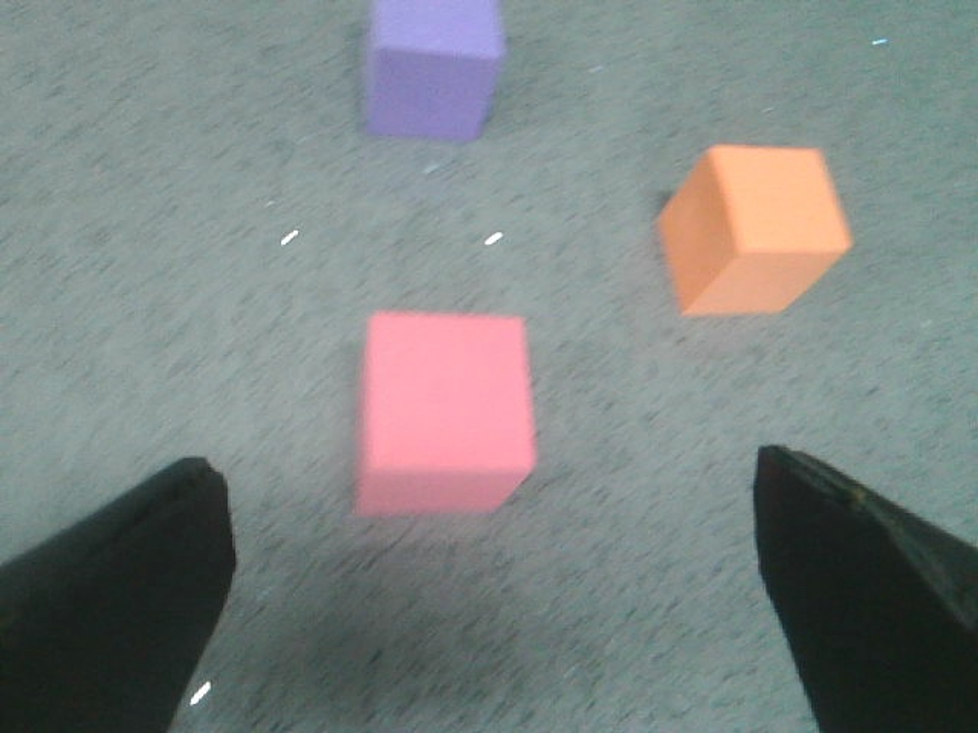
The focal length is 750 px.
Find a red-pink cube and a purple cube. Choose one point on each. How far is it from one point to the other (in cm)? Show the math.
Red-pink cube: at (446, 411), depth ≈ 27.0 cm
Purple cube: at (436, 52), depth ≈ 35.5 cm
Gap in the image plane ≈ 16.1 cm
Depth gap = 35.5 - 27.0 = 8.5 cm
Total distance = sqrt(gap in the image plane^2 + depth gap^2) = sqrt(16.1^2 + 8.5^2) = 18.2 cm
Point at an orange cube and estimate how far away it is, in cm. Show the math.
Pixel: (752, 229)
Edges: (659, 229), (847, 229)
Span in the image = 847 - 659 = 188 px
Physical span ≈ 9.3 cm
Depth = focal length * physical span / span in the image = 750 * 9.3 / 188 = 37.1 cm
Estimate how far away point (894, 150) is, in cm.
49.0
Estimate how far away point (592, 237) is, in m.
0.400
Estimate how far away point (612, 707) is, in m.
0.295
